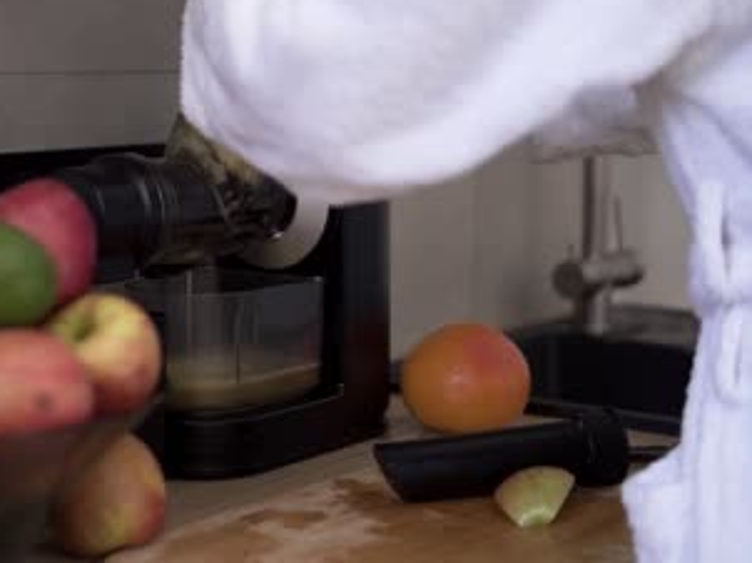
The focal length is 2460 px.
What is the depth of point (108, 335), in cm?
144.3
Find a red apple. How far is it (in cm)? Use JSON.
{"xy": [23, 382], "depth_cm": 137.1}
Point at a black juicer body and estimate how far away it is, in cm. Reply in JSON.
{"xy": [123, 260], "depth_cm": 186.9}
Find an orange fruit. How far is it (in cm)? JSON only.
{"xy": [466, 379], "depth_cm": 206.7}
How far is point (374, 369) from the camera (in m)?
2.087
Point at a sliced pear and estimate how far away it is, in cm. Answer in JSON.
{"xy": [534, 494], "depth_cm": 183.1}
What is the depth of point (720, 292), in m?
1.583
